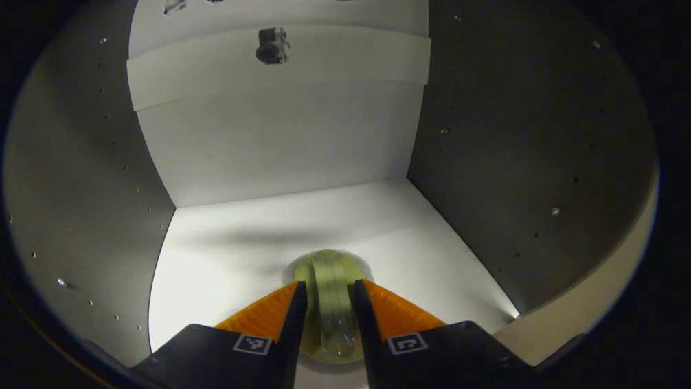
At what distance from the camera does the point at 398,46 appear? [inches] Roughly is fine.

I'd say 8 inches.

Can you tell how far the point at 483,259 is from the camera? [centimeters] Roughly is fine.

Close to 20 centimeters.

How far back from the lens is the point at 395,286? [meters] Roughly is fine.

Looks like 0.19 meters.

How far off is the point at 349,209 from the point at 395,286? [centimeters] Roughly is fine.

I'd say 13 centimeters.

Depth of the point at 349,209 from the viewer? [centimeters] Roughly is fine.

It's roughly 28 centimeters from the lens.

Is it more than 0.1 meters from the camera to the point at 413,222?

Yes

